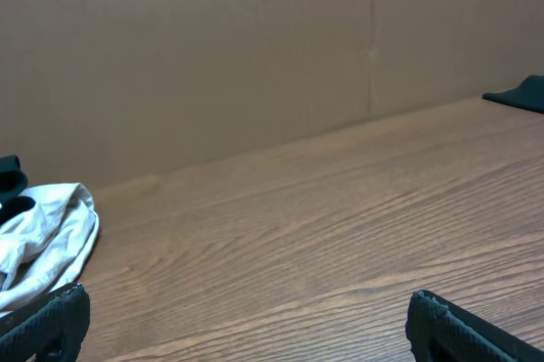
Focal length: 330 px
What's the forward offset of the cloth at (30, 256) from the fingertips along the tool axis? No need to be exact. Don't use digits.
Two hundred fourteen millimetres
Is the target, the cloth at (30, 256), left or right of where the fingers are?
Left
